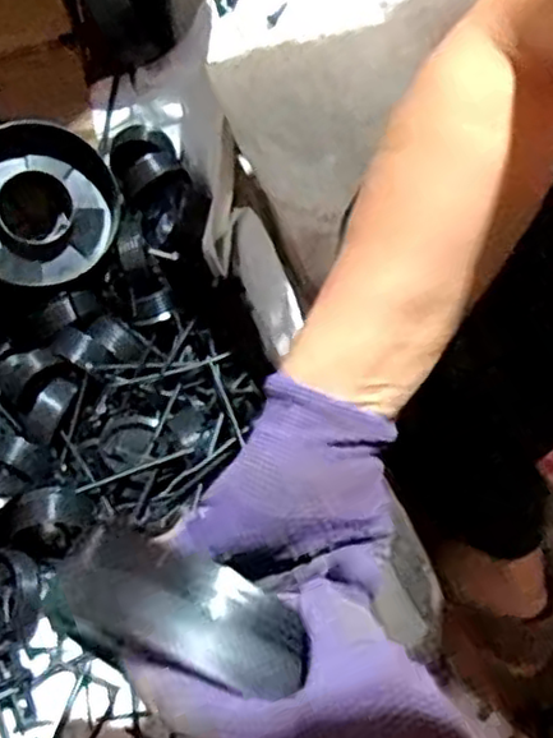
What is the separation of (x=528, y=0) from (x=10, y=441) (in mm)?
499

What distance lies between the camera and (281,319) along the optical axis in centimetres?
61.9

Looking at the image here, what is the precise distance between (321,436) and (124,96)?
1.780ft

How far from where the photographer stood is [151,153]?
2.537ft

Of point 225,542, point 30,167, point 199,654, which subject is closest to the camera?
point 199,654

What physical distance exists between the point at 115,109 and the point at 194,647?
61.2 centimetres

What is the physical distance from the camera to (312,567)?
0.39 metres

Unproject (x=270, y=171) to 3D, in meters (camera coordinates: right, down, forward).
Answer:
(-0.005, -0.150, 0.611)

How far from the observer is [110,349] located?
71.6 cm

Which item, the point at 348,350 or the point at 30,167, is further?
the point at 30,167

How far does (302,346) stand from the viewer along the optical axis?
0.37 meters

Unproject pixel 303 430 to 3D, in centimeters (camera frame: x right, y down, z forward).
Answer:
(1.1, 2.7, 37.0)

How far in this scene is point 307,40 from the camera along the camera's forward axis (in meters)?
0.48

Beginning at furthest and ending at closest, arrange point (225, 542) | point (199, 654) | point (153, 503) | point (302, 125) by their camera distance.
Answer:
1. point (153, 503)
2. point (302, 125)
3. point (225, 542)
4. point (199, 654)

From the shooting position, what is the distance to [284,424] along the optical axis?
373mm

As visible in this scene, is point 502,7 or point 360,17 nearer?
point 502,7

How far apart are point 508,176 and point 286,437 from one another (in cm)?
14.6

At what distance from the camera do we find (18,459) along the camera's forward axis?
655 millimetres

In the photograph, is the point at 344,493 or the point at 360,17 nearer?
the point at 344,493

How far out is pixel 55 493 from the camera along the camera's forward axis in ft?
2.04

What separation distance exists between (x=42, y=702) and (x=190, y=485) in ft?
0.61

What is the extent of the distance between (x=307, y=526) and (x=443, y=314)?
11.3 centimetres

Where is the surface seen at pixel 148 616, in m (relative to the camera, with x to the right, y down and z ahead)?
(-0.051, 0.096, 0.324)
